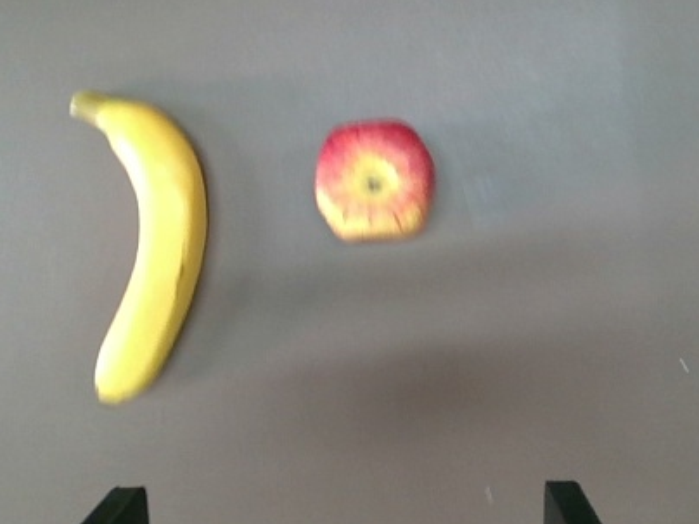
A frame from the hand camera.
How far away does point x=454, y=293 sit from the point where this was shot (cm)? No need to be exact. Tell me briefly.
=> Close to 42 cm.
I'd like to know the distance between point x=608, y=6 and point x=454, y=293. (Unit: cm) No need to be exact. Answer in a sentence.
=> I get 19 cm.
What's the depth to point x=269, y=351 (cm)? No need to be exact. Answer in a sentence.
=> That's 44 cm.
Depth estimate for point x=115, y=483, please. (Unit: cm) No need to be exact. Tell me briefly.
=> Somewhere near 46 cm.
